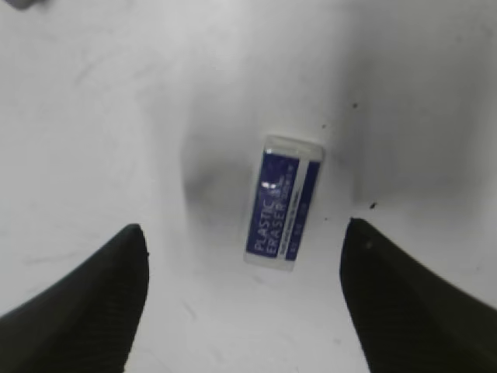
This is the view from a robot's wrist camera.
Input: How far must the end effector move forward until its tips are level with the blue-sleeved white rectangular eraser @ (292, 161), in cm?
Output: 1.5cm
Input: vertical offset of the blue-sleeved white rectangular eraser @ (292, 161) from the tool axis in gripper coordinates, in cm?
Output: 2.5cm up
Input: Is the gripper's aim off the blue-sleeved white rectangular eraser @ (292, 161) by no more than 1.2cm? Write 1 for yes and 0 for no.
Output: 0
